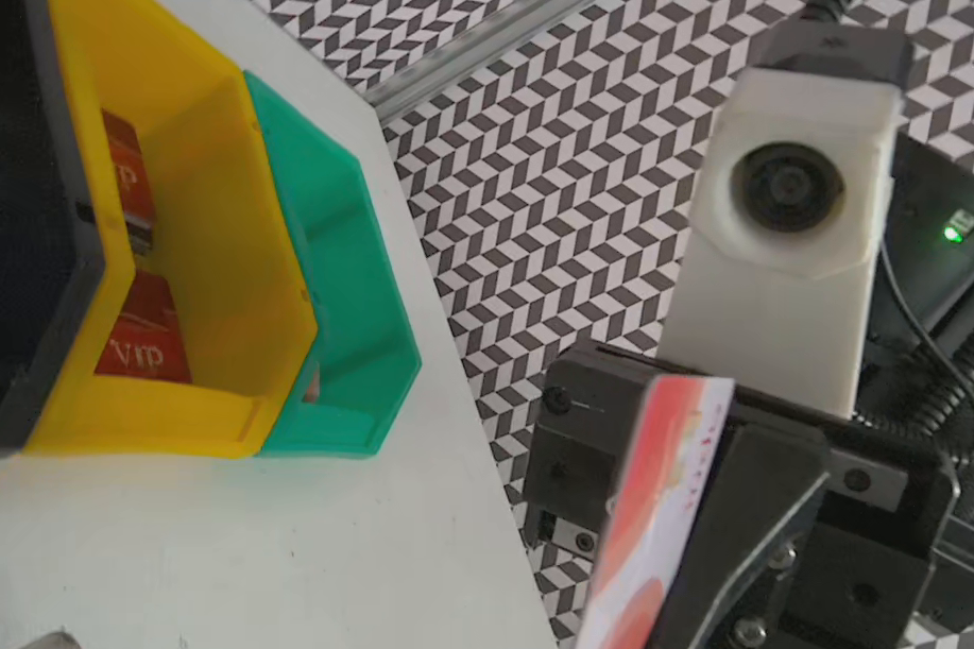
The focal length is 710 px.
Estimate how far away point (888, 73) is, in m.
0.14
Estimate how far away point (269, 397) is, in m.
0.34
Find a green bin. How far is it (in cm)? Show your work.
Location: (363, 360)
Opposite edges: (330, 138), (342, 456)
Apparent size = sqrt((342 - 330)**2 + (456 - 138)**2) = 318 px
True size ~ 18.9 cm
Distance from the camera = focal length * true size / apparent size = 710 * 18.9 / 318 = 42.2 cm
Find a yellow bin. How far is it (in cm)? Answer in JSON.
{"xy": [143, 68], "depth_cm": 33.6}
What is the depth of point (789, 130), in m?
0.14
